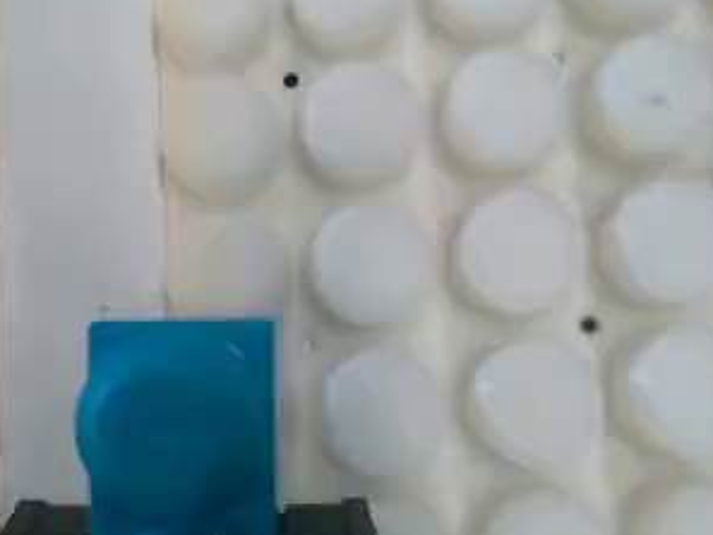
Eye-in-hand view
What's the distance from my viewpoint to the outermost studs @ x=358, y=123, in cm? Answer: 20.4 centimetres.
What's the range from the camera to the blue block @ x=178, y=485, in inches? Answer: 4.9 inches.
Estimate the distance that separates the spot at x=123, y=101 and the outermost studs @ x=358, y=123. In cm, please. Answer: 6.3 centimetres.
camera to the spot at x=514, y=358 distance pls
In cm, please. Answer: 19.8 centimetres.
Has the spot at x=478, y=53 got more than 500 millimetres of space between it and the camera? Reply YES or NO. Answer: NO.
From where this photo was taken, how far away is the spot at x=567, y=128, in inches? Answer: 8.3 inches.
